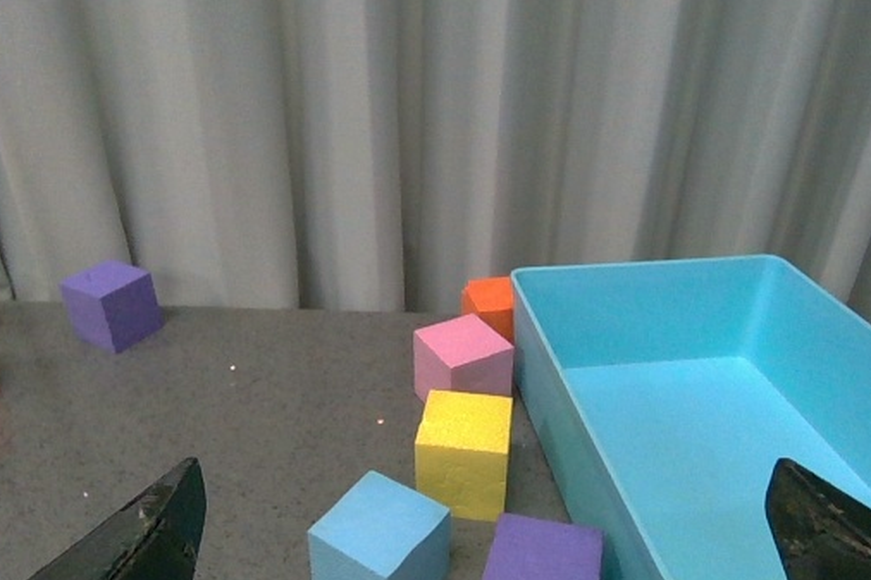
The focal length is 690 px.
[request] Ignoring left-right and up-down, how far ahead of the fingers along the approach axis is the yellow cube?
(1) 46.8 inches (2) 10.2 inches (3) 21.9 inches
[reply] (2) 10.2 inches
